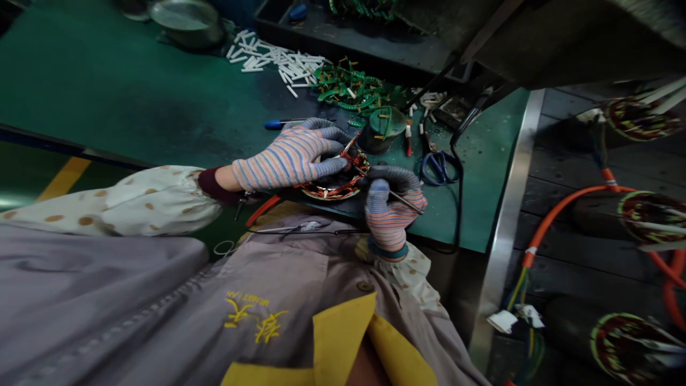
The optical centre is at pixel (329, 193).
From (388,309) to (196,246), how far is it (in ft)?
0.85

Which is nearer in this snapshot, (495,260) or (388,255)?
(388,255)

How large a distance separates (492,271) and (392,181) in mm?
340

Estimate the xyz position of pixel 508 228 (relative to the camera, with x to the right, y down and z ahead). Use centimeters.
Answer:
(35.9, 9.4, 34.0)

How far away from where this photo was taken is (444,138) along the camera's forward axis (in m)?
0.35

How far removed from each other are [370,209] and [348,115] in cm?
26.7

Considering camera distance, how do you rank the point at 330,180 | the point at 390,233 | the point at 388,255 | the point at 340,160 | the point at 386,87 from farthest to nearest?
the point at 386,87, the point at 330,180, the point at 388,255, the point at 390,233, the point at 340,160

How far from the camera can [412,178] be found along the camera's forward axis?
7.45 inches

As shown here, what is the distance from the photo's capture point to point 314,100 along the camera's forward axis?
0.34 m

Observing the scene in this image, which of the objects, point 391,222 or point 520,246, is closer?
point 391,222

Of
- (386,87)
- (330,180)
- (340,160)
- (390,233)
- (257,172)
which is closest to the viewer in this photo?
(257,172)

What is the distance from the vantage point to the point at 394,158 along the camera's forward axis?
33.6 centimetres

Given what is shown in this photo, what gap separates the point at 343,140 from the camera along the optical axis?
0.724ft

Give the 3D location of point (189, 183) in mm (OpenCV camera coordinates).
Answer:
(-138, -13, 168)

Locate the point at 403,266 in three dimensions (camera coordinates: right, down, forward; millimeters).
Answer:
(119, 152, 268)

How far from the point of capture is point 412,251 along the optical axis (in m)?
0.28

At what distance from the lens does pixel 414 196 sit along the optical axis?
19.4cm

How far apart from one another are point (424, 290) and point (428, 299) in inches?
0.69

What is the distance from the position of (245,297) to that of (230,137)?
0.33 meters

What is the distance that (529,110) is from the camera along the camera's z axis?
1.244 feet

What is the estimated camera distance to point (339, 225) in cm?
40.6

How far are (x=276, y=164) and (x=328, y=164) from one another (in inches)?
2.28

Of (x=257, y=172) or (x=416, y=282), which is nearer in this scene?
(x=257, y=172)
